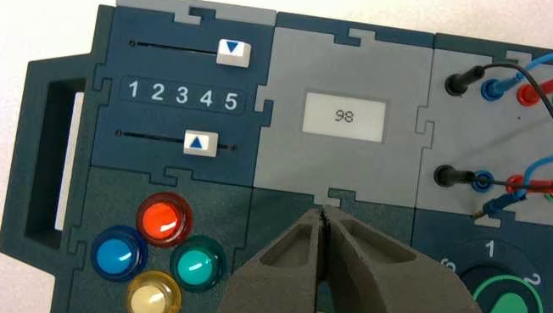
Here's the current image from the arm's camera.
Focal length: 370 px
Measure how far pixel (138, 250) and the display seen at (344, 116) are from each other.
0.146 m
How much is the distance from pixel (108, 299) to the red button seen at (164, 218)?
0.062 m
How far from the camera would you say the display seen at (344, 116) is?
0.224 m
Please estimate how far pixel (140, 84) lies from pixel (24, 170).
0.087 m
How far away does the red button seen at (164, 218) sit from the point where this was shot?
0.216 m
Is pixel (138, 250) more than 0.1 m from where the picture was taken?
yes
At what distance from the camera does pixel (357, 137) appear?
0.223 m
